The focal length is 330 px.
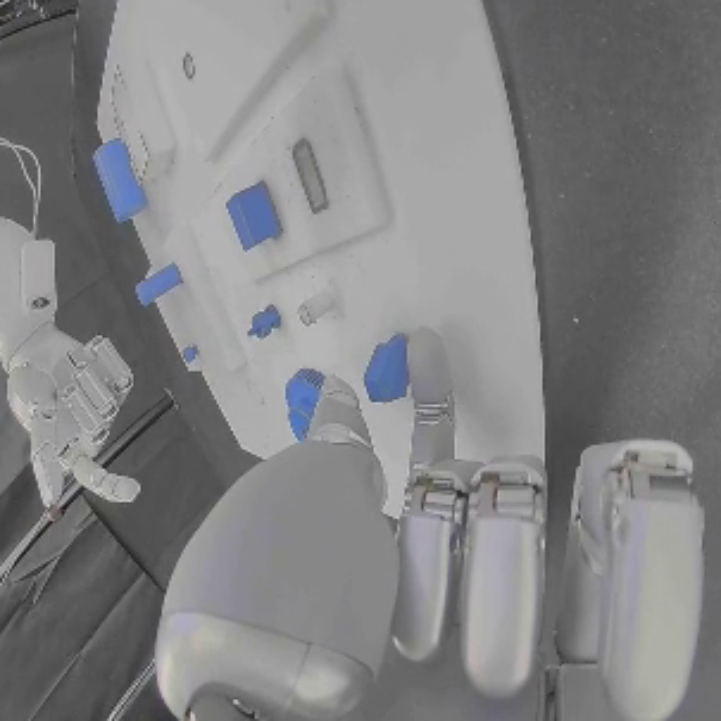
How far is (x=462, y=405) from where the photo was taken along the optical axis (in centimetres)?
13.9

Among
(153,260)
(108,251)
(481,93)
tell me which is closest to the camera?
(481,93)

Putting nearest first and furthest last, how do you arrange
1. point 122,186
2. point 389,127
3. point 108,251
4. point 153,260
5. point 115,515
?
point 389,127
point 122,186
point 153,260
point 108,251
point 115,515

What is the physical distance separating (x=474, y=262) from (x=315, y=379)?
0.391ft

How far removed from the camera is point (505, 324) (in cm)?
11.0

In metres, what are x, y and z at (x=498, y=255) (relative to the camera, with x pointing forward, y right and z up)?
(0.102, 0.046, 0.029)

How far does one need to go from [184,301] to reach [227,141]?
6.00 inches

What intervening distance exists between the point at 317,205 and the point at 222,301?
14.7 centimetres

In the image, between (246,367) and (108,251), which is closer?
(246,367)

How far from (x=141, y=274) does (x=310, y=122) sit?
0.411 meters

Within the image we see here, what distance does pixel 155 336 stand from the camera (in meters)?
0.505

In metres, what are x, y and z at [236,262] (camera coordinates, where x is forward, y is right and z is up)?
(0.206, -0.083, 0.054)

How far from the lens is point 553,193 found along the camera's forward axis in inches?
3.40

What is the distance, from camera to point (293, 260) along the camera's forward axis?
0.520 ft

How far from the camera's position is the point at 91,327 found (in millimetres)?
788

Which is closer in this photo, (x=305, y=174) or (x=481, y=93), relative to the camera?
(x=481, y=93)

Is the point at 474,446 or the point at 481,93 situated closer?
the point at 481,93

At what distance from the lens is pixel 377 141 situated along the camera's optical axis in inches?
4.39

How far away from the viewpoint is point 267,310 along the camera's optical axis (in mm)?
203

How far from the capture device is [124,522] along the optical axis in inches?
29.57

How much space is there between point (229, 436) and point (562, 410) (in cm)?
43.3

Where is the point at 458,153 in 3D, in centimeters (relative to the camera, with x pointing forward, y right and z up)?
(9.6, 3.1, 5.5)

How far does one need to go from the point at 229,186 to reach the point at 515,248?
0.483 feet
